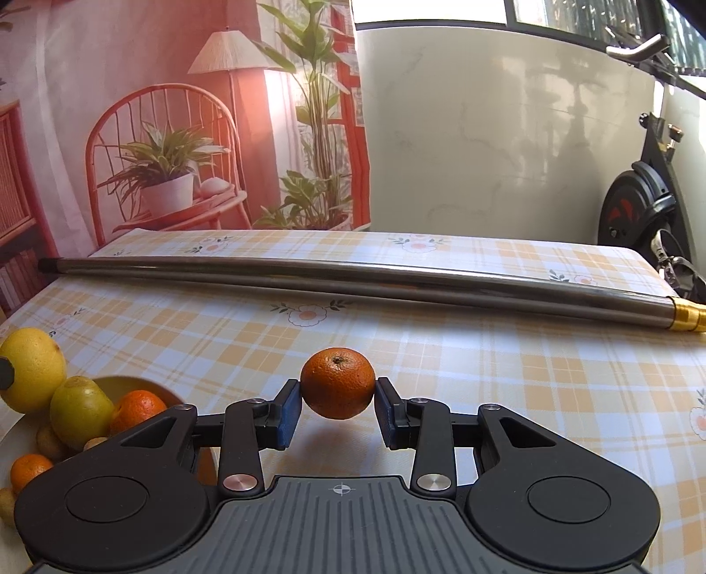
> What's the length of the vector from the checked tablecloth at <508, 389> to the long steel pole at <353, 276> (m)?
0.148
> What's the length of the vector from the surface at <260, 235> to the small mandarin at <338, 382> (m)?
0.355
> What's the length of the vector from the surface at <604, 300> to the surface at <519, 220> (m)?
1.177
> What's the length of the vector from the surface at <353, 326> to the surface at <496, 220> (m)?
1.220
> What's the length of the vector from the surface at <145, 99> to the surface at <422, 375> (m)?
0.817
